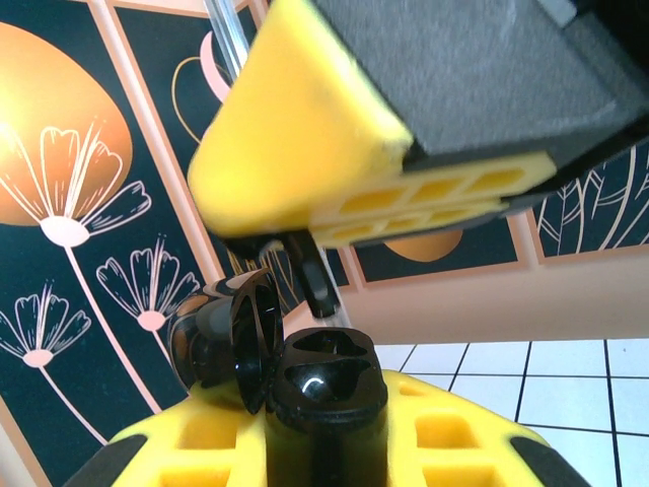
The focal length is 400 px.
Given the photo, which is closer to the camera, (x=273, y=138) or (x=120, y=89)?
(x=273, y=138)

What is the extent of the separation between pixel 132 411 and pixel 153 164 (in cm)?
37.1

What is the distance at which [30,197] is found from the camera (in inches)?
19.62

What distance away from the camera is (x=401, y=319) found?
85.2 cm

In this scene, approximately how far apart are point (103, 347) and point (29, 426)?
4.50 inches

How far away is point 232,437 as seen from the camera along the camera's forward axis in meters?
0.067

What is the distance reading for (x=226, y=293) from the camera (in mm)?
73

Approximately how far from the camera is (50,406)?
47.7cm

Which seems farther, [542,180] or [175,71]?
[175,71]

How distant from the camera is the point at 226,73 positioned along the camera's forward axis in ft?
2.662

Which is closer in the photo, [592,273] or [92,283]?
[92,283]

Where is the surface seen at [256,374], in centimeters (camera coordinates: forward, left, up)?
(6.9, 1.1, -2.2)

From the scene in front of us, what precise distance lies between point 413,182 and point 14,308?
1.827ft

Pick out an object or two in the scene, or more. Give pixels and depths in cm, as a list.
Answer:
- black charging case (327, 388): 7.5 cm
- black earbud (319, 277): 7.7 cm

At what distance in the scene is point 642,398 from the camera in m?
0.464

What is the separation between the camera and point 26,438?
45.5cm

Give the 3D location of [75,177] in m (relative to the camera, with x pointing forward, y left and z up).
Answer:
(0.545, 0.339, 0.094)

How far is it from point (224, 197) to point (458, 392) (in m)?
0.602
